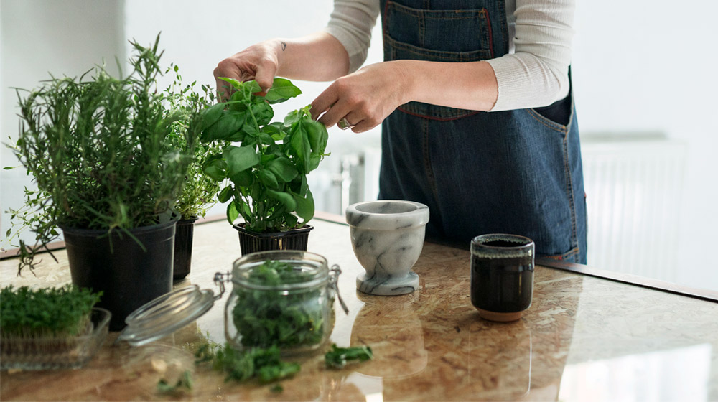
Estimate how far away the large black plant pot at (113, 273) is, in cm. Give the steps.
Opposite edges: (70, 275), (173, 275)
Physical span ≈ 13.0 cm
Span in the image = 173 - 70 = 103 px
Focal length ≈ 590 px
Depth = focal length × physical span / span in the image = 590 × 13.0 / 103 = 74.5 cm
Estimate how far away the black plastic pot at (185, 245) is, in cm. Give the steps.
Opposite edges: (187, 218), (178, 280)
Physical span ≈ 10.4 cm
Span in the image = √((187 - 178)² + (280 - 218)²) = 63 px
Depth = focal length × physical span / span in the image = 590 × 10.4 / 63 = 97.4 cm
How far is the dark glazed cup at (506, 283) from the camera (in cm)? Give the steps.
Opposite edges: (502, 233), (502, 321)
Physical span ≈ 11.9 cm
Span in the image = 321 - 233 = 88 px
Depth = focal length × physical span / span in the image = 590 × 11.9 / 88 = 79.8 cm
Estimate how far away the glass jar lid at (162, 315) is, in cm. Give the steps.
Opposite edges: (118, 340), (212, 290)
Physical span ≈ 12.6 cm
Span in the image = √((212 - 118)² + (340 - 290)²) = 106 px
Depth = focal length × physical span / span in the image = 590 × 12.6 / 106 = 70.1 cm
